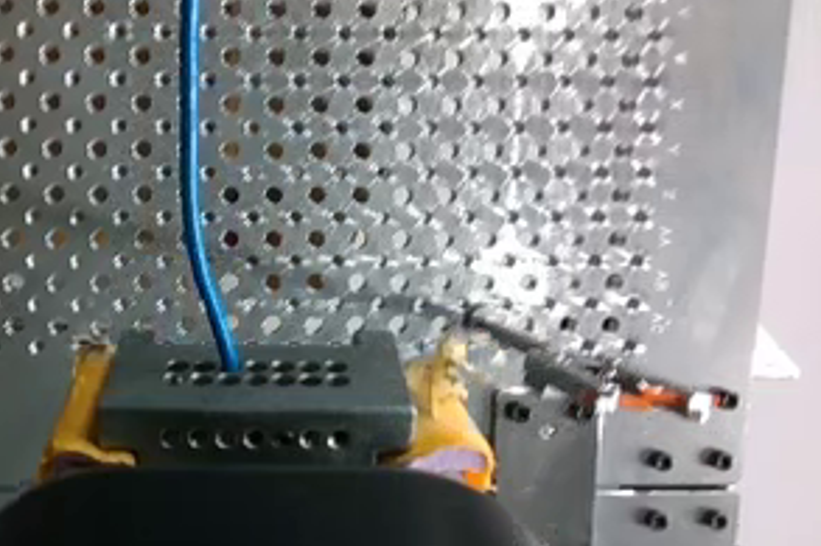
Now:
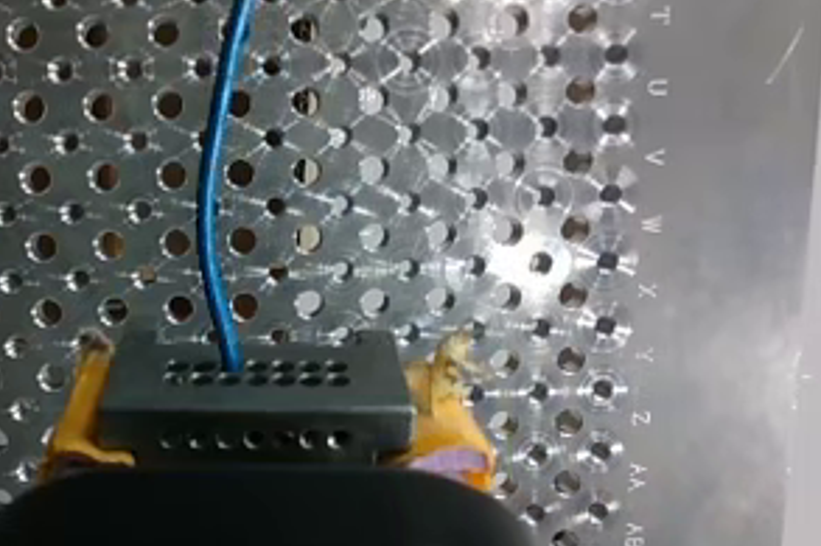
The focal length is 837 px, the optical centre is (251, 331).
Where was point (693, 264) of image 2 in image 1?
[700, 133]
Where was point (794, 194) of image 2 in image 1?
[766, 88]
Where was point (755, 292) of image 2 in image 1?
[740, 153]
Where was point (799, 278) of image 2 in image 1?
[770, 145]
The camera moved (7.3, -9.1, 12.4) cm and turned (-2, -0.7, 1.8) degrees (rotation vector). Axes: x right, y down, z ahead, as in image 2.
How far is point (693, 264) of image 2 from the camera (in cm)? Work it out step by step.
Match in image 1: (700, 133)
Lens distortion: small
Corrected for the turn = (700, 133) rotated by (2, 0.7, -1.8) degrees = (710, 86)
Shift in y = 86 − 264 = -178 px
Pixels from centre = 86 − 331 = -245 px
Depth = (focal length × move down − pixels from centre × move ahead) / shift = (837 × (-9.1) − (-245) × 12.4) / (-178) = (-7616.7 − (-3038)) / (-178) = -4578.7 / (-178) = 25.7 cm
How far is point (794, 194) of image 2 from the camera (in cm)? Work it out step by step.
Match in image 1: (766, 88)
Lens distortion: small
Corrected for the turn = (766, 88) rotated by (2, 0.7, -1.8) degrees = (778, 37)
Shift in y = 37 − 194 = -157 px
Pixels from centre = 37 − 331 = -294 px
Depth = (focal length × move down − pixels from centre × move ahead) / shift = (837 × (-9.1) − (-294) × 12.4) / (-157) = (-7616.7 − (-3645.6)) / (-157) = -3971.1 / (-157) = 25.3 cm
